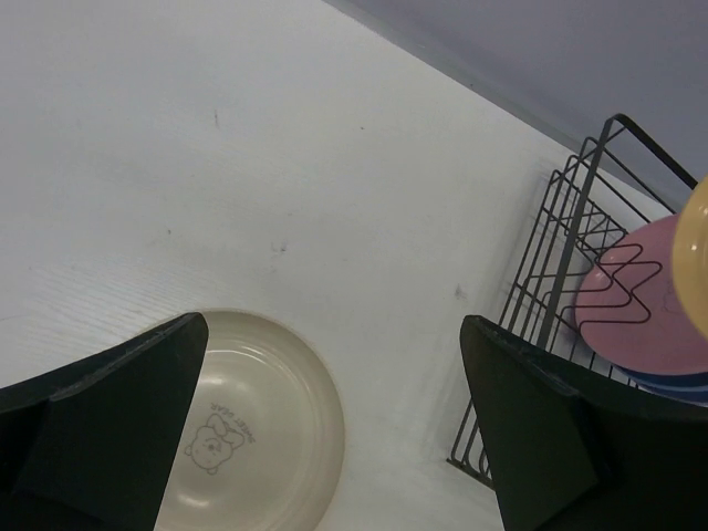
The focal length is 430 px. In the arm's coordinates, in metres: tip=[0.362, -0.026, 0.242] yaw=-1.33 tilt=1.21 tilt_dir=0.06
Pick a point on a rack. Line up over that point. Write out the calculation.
Rack: pixel (571, 231)
Going straight down, the gripper lands at: (227, 364)
Offset right in the image ~ 0.281 m
Offset up in the image ~ 0.122 m
Image right, in the arm's axes = (cos(yaw), sin(yaw)) = (cos(-1.33), sin(-1.33)) = (0.238, -0.971)
Image up, in the arm's axes = (-sin(yaw), cos(yaw)) = (0.971, 0.238)
Move = offset right * image right + offset up * image up = 0.281 * (0.238, -0.971) + 0.122 * (0.971, 0.238) = (0.185, -0.244) m
New position = tip + move = (0.362, -0.026) + (0.185, -0.244) = (0.547, -0.270) m
Length of the move = sqrt(0.185**2 + (-0.244)**2) = 0.306 m
Lined up to begin with (within 0.02 m)? 0.306 >= 0.02, so no
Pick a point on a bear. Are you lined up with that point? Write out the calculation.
Bear: pixel (215, 443)
Going straight down, the gripper lands at: (227, 364)
Offset right in the image ~ -0.005 m
Offset up in the image ~ -0.058 m
Image right, in the arm's axes = (cos(yaw), sin(yaw)) = (cos(-1.33), sin(-1.33)) = (0.238, -0.971)
Image up, in the arm's axes = (-sin(yaw), cos(yaw)) = (0.971, 0.238)
Move = offset right * image right + offset up * image up = -0.005 * (0.238, -0.971) + (-0.058) * (0.971, 0.238) = (-0.058, -0.009) m
New position = tip + move = (0.362, -0.026) + (-0.058, -0.009) = (0.304, -0.035) m
Length of the move = sqrt((-0.058)**2 + (-0.009)**2) = 0.059 m
Lined up (within 0.02 m)? 0.059 >= 0.02, so no
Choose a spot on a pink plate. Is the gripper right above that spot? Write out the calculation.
Pink plate: pixel (643, 332)
Going straight down, the gripper lands at: (227, 364)
Offset right in the image ~ 0.387 m
Offset up in the image ~ 0.038 m
Image right, in the arm's axes = (cos(yaw), sin(yaw)) = (cos(-1.33), sin(-1.33)) = (0.238, -0.971)
Image up, in the arm's axes = (-sin(yaw), cos(yaw)) = (0.971, 0.238)
Move = offset right * image right + offset up * image up = 0.387 * (0.238, -0.971) + 0.038 * (0.971, 0.238) = (0.129, -0.367) m
New position = tip + move = (0.362, -0.026) + (0.129, -0.367) = (0.491, -0.393) m
Length of the move = sqrt(0.129**2 + (-0.367)**2) = 0.389 m
Lined up (within 0.02 m)? 0.389 >= 0.02, so no
